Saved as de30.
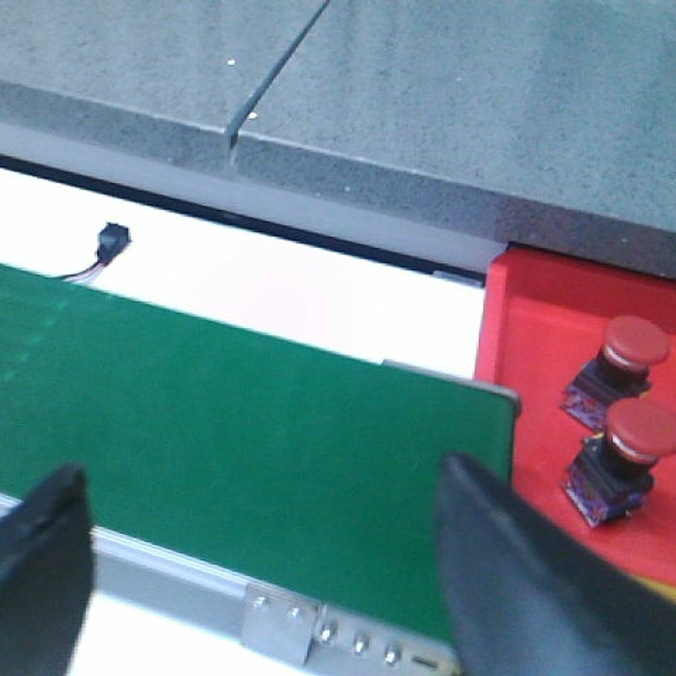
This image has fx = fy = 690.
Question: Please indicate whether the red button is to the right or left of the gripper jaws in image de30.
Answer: Right.

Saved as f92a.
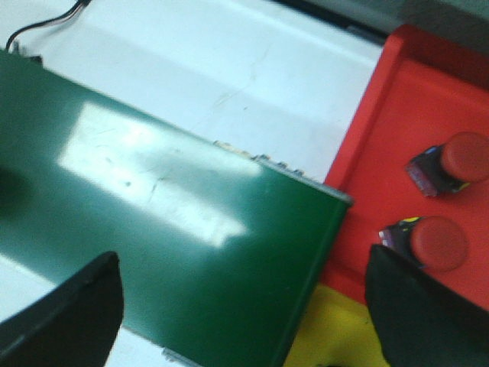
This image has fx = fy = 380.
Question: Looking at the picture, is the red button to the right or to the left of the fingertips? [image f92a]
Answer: Right.

